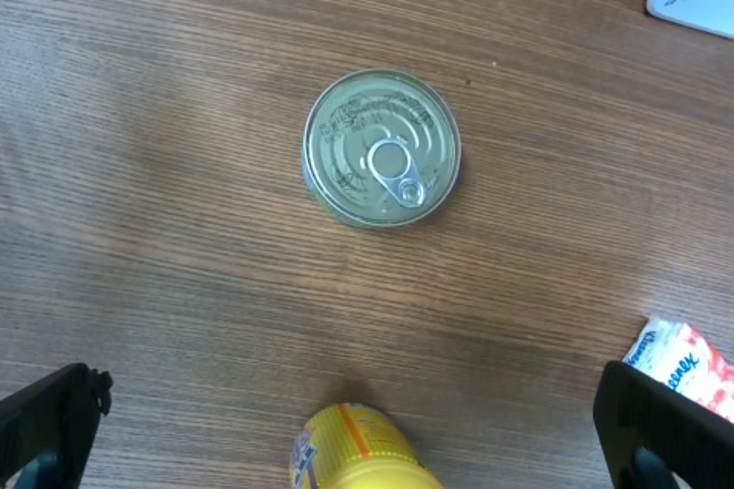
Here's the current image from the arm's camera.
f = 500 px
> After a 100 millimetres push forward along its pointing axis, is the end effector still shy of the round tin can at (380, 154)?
yep
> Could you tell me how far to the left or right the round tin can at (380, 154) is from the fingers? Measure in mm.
Around 16 millimetres to the right.
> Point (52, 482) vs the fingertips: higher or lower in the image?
In the image, point (52, 482) appears lower than the fingertips.
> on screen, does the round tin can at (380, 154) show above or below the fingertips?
The round tin can at (380, 154) appears above the fingertips in the photo.
